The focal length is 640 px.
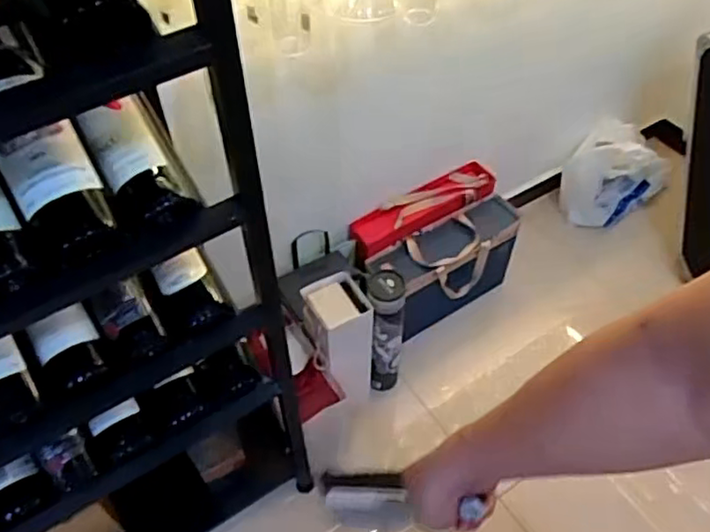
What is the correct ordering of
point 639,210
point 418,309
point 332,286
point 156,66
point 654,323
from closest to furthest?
point 654,323
point 156,66
point 332,286
point 418,309
point 639,210

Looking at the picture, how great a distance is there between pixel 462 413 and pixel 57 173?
7.133 feet

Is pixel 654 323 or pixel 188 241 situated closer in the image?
pixel 654 323

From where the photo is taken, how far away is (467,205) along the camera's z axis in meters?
1.532

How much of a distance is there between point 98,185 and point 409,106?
0.977 metres

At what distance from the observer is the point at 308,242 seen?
4.643ft

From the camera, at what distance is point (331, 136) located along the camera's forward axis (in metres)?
1.434

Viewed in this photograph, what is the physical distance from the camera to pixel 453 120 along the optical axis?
1.585 m

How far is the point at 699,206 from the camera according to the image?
157.7 cm

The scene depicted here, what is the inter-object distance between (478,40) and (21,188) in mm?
1028

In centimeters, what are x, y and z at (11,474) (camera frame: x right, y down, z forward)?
(-45.8, 27.8, 84.6)

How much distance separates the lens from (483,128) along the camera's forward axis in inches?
66.28

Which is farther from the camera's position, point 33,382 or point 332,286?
point 332,286

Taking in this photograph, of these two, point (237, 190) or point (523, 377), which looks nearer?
point (237, 190)

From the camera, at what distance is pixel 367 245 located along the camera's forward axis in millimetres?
1450

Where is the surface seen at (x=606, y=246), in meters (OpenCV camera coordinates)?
(0.736, -0.058, 1.858)

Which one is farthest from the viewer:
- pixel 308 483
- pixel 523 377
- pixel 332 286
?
pixel 523 377

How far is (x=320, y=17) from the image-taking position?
1001 millimetres

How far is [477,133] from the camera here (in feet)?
5.570

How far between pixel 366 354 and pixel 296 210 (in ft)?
1.523

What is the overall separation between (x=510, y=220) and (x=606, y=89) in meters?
0.592

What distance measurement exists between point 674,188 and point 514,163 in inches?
18.16

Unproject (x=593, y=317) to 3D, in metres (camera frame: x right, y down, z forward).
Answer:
(0.773, 0.167, 2.061)
